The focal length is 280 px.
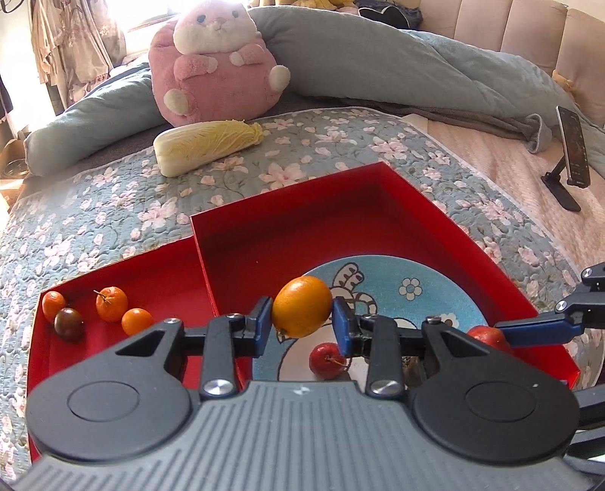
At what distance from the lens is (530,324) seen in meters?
0.110

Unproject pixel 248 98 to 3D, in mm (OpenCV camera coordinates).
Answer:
(-120, -306, 562)

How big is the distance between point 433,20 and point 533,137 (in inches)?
47.77

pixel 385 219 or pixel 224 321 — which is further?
pixel 385 219

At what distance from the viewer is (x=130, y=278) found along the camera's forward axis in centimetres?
28.8

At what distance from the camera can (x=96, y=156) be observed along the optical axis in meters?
0.566

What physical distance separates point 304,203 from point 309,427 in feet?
0.934

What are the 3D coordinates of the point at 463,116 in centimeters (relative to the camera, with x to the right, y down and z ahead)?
(41.7, -31.5, 60.1)

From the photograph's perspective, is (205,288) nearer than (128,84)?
Yes

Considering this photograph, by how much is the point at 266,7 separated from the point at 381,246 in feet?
2.479

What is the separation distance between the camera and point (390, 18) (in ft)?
3.872

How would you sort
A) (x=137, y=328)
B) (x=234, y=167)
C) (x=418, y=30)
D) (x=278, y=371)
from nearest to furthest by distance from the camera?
1. (x=278, y=371)
2. (x=137, y=328)
3. (x=234, y=167)
4. (x=418, y=30)

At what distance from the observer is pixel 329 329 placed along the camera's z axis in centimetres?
24.4

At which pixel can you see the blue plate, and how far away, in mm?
(416,302), 254 mm

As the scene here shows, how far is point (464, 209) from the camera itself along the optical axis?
1.168 ft

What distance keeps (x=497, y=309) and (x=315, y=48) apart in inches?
27.64

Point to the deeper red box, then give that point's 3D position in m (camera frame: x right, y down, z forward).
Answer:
[287,227], at (-0.018, -0.012, 0.328)

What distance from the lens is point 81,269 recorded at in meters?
0.308

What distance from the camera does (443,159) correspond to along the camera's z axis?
1.518 ft
